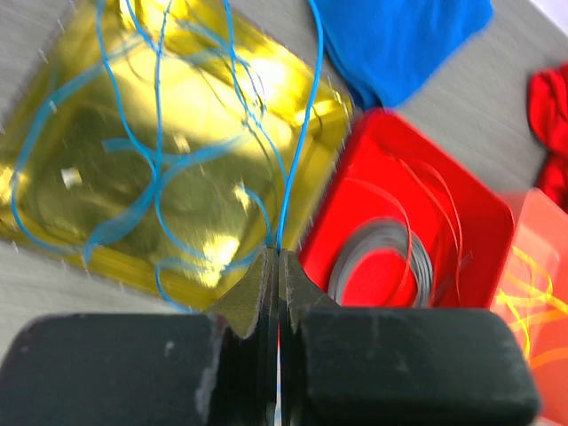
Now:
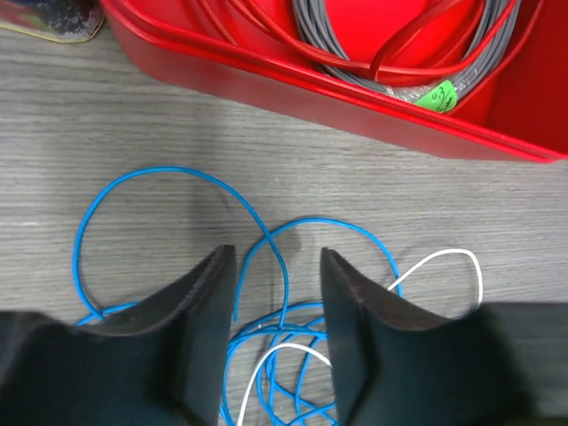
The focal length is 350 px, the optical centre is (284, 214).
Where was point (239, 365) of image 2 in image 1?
out of view
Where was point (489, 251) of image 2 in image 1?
out of view
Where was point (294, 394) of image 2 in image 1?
out of view
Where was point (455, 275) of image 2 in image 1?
out of view
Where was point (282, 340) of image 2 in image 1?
out of view
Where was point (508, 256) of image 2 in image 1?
out of view
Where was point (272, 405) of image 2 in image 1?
out of view
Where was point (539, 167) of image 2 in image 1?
hidden
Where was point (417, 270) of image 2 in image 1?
out of view
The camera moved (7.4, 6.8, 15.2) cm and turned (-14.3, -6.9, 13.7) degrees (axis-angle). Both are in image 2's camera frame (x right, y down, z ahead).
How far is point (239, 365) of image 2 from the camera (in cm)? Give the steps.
In image 1: out of view, so can't triangulate
Estimated depth ≈ 16.7 cm
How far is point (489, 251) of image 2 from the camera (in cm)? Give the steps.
In image 1: out of view, so can't triangulate
Estimated depth ≈ 20.8 cm
